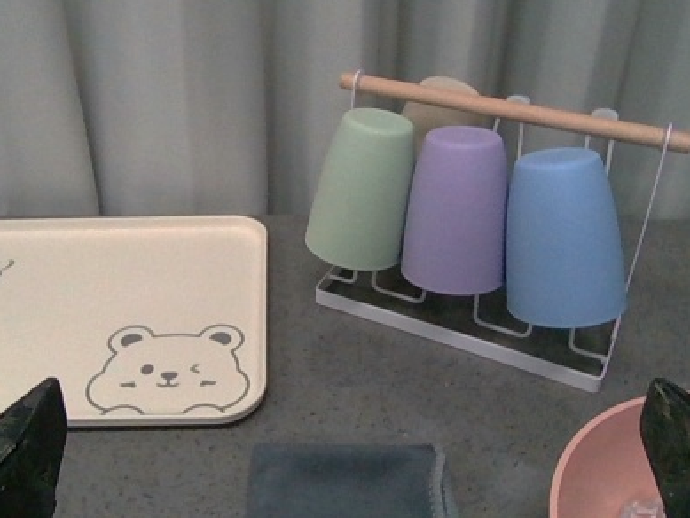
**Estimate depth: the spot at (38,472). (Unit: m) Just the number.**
0.086

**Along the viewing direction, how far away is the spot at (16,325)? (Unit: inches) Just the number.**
21.8

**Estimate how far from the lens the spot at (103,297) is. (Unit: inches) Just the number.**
23.3

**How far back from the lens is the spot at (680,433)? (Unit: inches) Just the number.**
3.8

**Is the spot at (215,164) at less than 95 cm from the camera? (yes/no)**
yes

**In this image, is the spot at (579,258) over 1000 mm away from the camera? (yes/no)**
no

